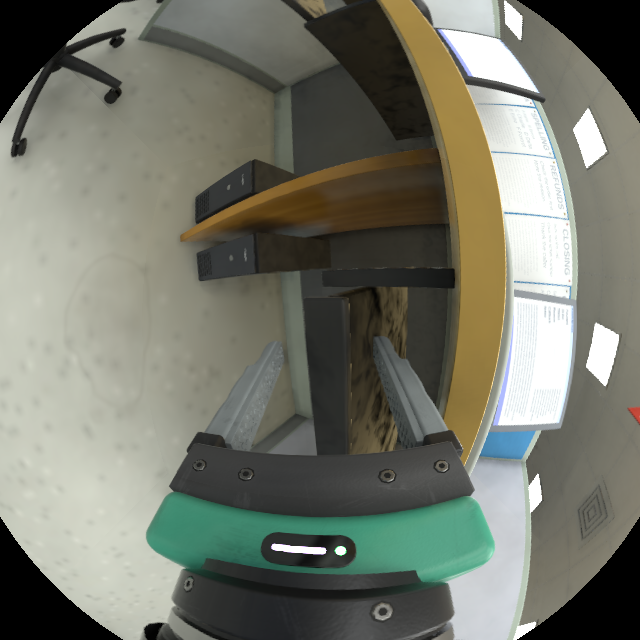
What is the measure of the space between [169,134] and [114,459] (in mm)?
1076

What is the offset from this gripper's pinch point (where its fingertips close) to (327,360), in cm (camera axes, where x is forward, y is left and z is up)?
(-0.9, 0.1, -0.7)

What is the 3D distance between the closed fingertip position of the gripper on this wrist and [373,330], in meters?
0.074

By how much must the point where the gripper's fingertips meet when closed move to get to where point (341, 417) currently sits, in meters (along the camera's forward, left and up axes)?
(-0.004, -0.011, -0.053)

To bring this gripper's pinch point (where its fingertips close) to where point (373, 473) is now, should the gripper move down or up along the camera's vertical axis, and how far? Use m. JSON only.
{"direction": "down", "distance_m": 0.017}

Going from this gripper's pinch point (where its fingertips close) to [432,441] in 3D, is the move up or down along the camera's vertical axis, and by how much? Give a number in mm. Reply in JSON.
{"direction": "down", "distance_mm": 20}

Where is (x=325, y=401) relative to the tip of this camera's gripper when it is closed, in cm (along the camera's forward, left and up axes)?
(0.1, 0.2, -4.1)

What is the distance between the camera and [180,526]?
0.029 m

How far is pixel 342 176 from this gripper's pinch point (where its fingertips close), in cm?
26.8

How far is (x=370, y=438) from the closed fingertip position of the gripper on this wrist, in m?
0.166

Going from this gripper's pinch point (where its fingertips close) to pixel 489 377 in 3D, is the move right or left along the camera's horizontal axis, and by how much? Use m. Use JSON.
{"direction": "right", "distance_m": 0.077}

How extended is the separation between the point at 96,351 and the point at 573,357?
1.264 metres

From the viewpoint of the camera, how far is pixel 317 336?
158 millimetres

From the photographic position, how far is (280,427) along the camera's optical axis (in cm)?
105.3

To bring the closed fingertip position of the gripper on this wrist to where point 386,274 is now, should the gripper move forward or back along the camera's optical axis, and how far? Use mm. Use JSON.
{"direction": "back", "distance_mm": 30}

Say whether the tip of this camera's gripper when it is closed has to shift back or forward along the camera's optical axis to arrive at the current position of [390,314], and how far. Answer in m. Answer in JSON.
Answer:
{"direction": "forward", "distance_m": 0.106}

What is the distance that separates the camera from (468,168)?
0.233ft

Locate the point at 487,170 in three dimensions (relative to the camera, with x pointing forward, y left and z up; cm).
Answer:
(6.6, -7.5, 6.7)

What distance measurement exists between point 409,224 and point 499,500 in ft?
3.369

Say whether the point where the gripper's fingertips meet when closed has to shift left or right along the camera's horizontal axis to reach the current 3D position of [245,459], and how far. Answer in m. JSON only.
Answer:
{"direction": "left", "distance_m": 0.027}
